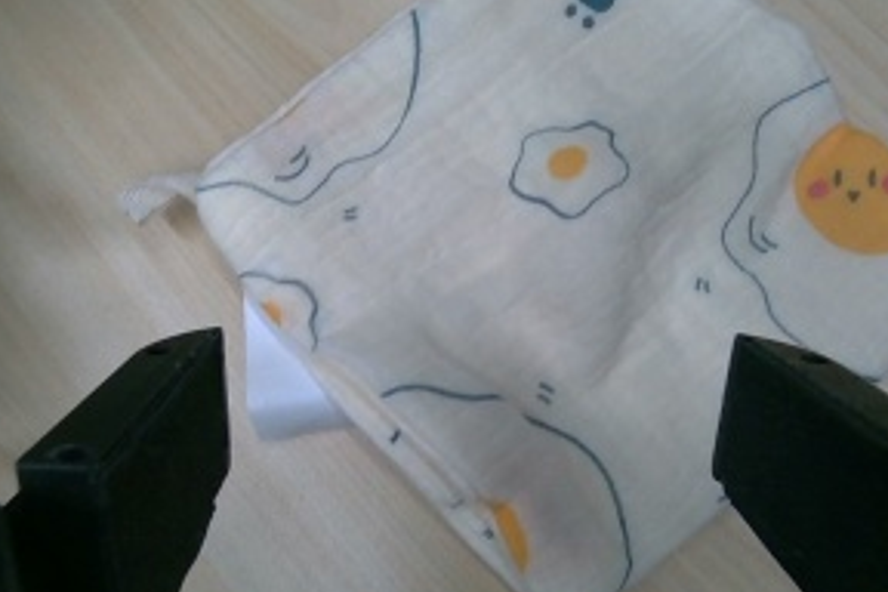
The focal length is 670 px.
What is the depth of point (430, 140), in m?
0.17
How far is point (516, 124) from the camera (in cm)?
17.2
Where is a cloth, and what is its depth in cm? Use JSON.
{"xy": [568, 189], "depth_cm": 16.7}
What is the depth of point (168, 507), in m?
0.08
